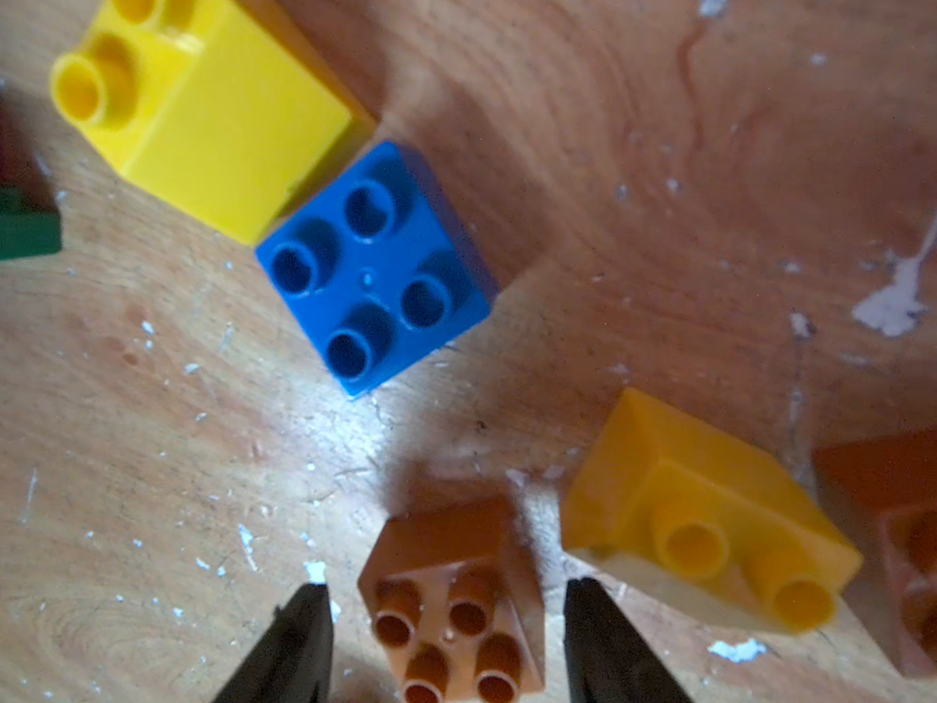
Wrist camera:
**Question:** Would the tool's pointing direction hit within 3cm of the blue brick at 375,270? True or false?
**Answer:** false

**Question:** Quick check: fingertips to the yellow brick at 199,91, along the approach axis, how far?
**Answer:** 1.7cm

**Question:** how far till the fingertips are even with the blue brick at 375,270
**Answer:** 1.3cm

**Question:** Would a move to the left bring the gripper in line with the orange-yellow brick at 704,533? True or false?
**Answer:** false

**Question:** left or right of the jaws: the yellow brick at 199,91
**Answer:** left

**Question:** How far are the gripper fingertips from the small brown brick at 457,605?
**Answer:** 0.3cm

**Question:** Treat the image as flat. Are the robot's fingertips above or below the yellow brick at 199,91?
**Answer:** below

